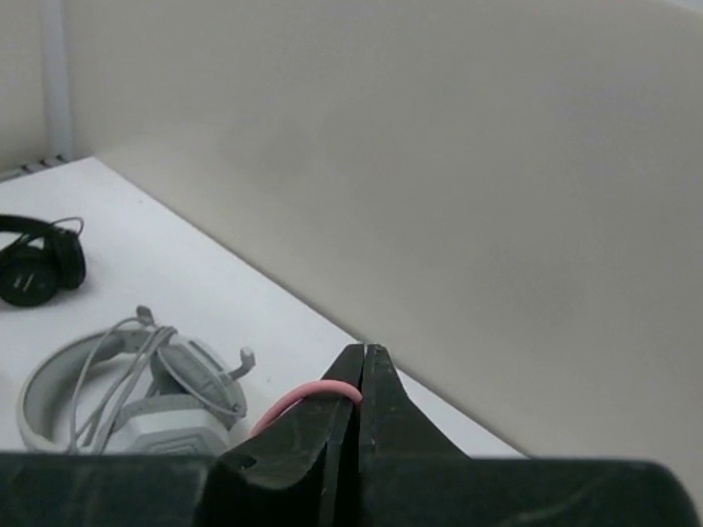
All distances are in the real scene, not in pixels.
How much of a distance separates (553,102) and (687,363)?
29.8 centimetres

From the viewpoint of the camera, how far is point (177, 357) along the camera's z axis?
567mm

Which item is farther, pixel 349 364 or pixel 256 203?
pixel 256 203

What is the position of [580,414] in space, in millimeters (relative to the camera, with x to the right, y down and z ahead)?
(273, 180, 642)

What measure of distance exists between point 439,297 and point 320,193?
0.650 ft

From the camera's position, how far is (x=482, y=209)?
23.64 inches

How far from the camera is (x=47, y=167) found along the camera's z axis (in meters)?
0.924

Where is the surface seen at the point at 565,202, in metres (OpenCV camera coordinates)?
(0.213, -0.061, 0.547)

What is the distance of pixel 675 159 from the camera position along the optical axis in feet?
1.564

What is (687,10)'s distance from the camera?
1.426 feet

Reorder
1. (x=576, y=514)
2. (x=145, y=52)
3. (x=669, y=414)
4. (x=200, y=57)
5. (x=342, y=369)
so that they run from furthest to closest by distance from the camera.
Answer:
(x=145, y=52)
(x=200, y=57)
(x=669, y=414)
(x=342, y=369)
(x=576, y=514)

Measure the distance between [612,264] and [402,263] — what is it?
24.6cm

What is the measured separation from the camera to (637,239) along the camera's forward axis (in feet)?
1.715

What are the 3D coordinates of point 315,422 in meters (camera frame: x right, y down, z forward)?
(-0.006, 0.026, 0.091)

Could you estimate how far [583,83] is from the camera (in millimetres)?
494

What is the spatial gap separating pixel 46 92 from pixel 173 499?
1008 millimetres

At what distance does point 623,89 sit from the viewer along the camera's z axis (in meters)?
0.479

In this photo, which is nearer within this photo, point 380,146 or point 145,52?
point 380,146

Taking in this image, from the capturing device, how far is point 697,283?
50.8 centimetres

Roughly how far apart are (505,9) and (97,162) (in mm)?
692

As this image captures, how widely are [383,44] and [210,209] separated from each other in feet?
1.253

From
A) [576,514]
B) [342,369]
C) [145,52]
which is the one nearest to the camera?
[576,514]
